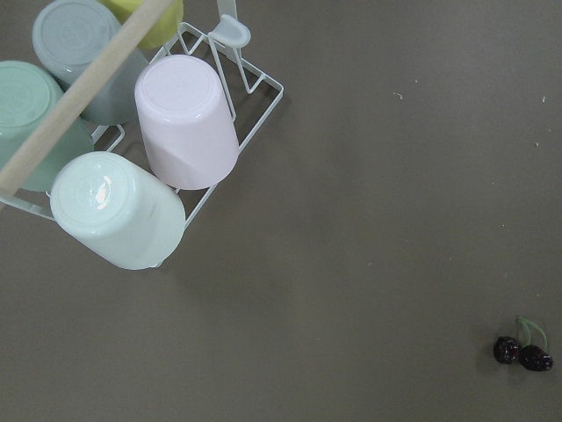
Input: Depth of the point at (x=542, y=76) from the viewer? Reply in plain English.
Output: The camera is 46.1 centimetres from the point at (x=542, y=76).
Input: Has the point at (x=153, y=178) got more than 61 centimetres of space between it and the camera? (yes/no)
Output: No.
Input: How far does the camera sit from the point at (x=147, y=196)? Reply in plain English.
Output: 26.4 centimetres, roughly.
